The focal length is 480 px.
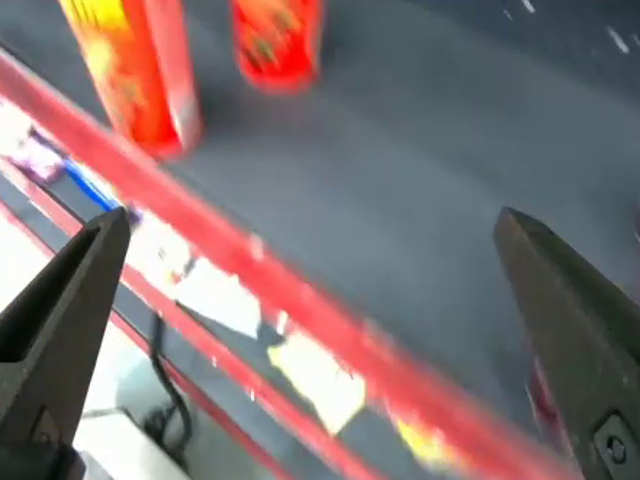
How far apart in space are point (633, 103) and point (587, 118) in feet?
0.16

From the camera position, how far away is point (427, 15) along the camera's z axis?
0.46 m

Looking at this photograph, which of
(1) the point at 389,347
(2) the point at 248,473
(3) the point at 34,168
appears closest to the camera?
(1) the point at 389,347

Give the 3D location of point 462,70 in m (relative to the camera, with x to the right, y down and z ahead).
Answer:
(0.119, -0.144, 0.416)

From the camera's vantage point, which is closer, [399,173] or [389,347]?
[389,347]

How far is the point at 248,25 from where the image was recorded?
33.2 centimetres

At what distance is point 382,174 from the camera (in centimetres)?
34.4

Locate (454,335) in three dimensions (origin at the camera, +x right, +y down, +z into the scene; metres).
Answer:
(0.077, 0.056, 0.284)

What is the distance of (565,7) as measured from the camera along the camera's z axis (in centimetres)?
40.2

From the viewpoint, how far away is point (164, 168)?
0.33 meters

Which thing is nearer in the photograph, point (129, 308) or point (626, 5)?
point (626, 5)

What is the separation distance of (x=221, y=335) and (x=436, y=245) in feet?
1.54

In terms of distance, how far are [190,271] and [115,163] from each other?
0.40m

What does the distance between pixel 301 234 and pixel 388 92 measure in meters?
0.16

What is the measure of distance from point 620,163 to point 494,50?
0.14 metres

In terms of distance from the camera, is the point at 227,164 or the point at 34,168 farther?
the point at 34,168

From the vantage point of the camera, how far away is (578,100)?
1.349 feet

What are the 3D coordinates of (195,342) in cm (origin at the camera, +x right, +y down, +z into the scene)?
(-19.8, 16.2, 72.7)

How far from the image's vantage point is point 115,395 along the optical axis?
113.2 centimetres

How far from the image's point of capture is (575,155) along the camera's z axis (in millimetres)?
376

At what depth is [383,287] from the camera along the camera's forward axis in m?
0.29

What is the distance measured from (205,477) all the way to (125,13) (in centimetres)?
108.3

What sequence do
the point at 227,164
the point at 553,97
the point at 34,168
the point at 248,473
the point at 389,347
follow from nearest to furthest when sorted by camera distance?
the point at 389,347, the point at 227,164, the point at 553,97, the point at 34,168, the point at 248,473
